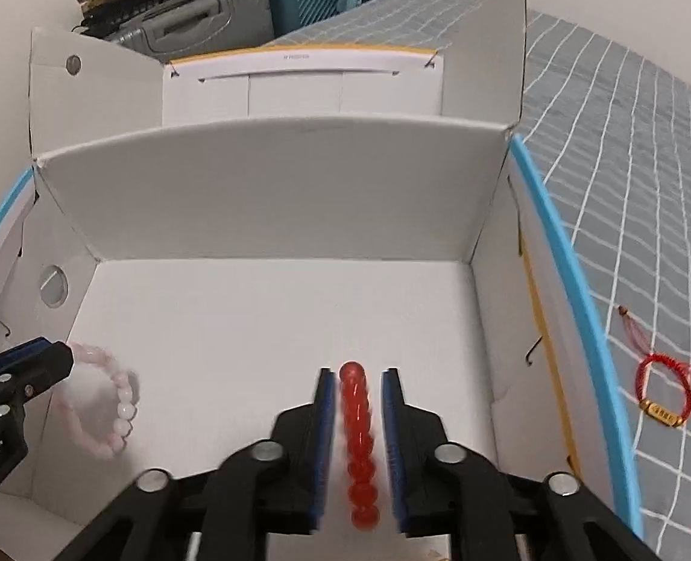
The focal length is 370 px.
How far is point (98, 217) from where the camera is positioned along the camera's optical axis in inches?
9.65

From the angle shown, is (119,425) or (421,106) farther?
(421,106)

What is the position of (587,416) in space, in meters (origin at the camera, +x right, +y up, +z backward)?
(0.086, -0.049, -0.106)

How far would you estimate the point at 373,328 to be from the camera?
0.246 meters

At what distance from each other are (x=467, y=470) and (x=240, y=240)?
0.236 metres

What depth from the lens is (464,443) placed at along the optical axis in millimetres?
196

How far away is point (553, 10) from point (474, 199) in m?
0.958

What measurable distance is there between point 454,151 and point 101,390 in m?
0.282

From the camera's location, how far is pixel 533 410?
0.152m

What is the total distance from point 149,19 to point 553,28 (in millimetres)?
908

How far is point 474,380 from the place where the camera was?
0.723ft

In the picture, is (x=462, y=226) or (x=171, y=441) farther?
(x=462, y=226)

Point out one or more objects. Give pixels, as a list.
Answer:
- red bracelet [360, 446]
- pink bracelet [111, 409]

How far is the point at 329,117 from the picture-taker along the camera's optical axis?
0.188 metres

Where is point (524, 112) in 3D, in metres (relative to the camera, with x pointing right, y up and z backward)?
(0.261, 0.251, -0.462)

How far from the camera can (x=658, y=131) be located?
0.465m

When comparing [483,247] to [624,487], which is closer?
[624,487]

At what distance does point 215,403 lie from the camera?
8.52 inches
